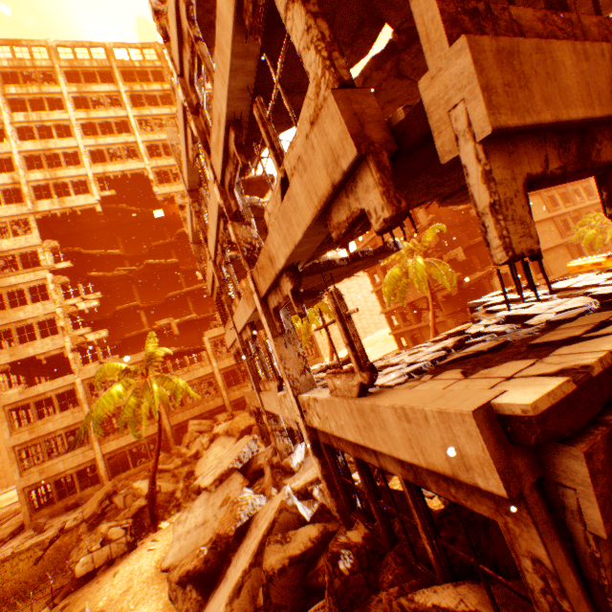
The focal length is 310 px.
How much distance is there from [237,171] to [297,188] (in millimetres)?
3424

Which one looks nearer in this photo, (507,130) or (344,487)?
(507,130)

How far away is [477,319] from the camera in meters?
6.69

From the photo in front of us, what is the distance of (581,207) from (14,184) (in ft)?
193

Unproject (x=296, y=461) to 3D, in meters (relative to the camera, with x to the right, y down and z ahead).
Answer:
(-0.32, 5.54, 10.91)

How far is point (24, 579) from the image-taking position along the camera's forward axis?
14672 millimetres

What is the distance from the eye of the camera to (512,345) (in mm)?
4250

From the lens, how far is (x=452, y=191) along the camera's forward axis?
578 cm

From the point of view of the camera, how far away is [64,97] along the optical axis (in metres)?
29.3

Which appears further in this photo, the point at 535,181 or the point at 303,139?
the point at 303,139

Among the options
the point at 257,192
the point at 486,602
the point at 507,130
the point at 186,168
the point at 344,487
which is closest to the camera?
the point at 507,130

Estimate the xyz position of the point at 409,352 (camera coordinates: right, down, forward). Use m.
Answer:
(2.41, 1.08, 7.11)

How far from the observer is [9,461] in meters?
55.1

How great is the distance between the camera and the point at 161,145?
103 feet

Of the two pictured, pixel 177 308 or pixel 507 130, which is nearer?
pixel 507 130

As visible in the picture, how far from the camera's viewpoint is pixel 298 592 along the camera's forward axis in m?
5.57

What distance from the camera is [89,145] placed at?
2897cm

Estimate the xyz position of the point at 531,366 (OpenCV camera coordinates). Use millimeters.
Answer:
(2145, 578, 2914)

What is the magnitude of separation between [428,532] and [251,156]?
7.65 meters

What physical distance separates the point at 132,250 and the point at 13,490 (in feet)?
140

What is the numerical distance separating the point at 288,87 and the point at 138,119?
1341 inches

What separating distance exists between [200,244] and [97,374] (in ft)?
26.9

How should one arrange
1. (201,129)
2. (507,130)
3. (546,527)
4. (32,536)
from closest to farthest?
1. (507,130)
2. (546,527)
3. (201,129)
4. (32,536)
